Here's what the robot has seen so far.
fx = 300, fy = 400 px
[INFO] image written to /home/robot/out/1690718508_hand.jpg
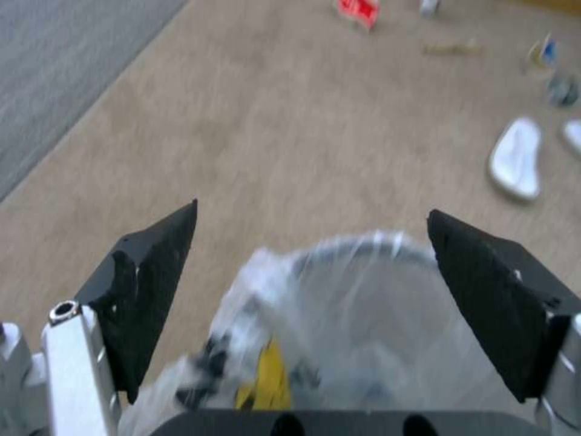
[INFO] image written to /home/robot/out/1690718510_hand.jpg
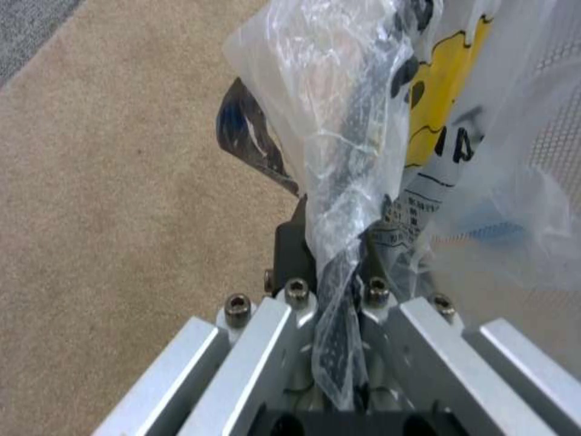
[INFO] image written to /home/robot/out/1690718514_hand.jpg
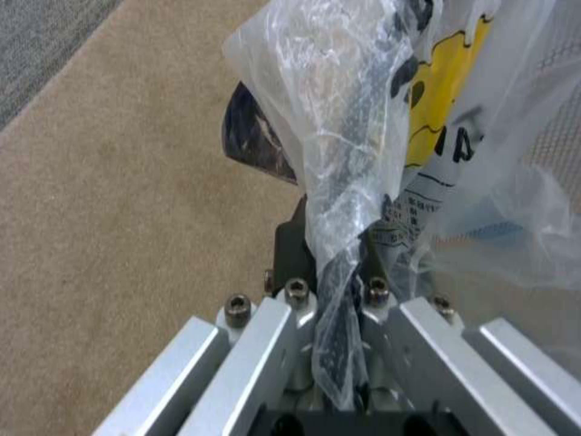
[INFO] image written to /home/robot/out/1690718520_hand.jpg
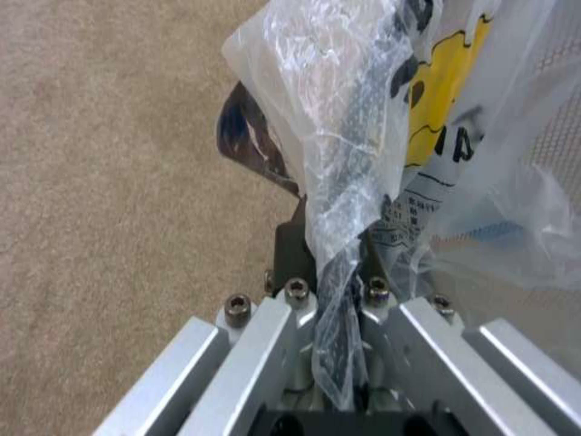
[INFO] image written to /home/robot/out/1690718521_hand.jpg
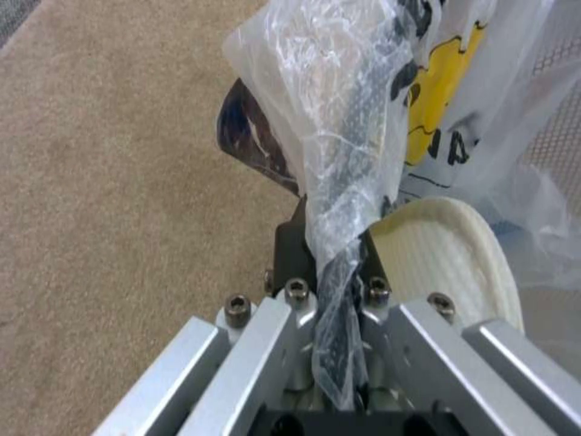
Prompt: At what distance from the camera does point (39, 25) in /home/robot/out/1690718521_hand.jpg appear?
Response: about 15.1 inches

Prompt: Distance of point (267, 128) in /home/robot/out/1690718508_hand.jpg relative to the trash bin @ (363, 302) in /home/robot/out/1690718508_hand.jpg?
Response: about 20.1 inches

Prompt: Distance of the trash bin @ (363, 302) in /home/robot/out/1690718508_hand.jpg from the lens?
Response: about 8.9 inches

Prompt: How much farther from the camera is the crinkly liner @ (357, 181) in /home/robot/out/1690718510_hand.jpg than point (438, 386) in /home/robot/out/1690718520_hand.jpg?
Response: 1.1 inches

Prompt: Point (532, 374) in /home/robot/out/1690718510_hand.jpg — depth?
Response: about 2.7 inches

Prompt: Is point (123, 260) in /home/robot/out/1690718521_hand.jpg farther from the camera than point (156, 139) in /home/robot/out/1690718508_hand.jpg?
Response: no

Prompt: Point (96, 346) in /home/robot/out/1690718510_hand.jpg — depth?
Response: about 14.6 inches

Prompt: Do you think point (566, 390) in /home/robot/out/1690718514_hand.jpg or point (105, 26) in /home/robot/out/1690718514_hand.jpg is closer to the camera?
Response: point (566, 390) in /home/robot/out/1690718514_hand.jpg

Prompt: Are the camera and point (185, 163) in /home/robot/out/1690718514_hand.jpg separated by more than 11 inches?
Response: yes

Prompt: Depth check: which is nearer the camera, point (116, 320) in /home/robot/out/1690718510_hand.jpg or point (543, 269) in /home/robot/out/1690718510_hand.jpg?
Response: point (543, 269) in /home/robot/out/1690718510_hand.jpg

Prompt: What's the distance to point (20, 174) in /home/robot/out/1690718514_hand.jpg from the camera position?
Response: about 15.8 inches

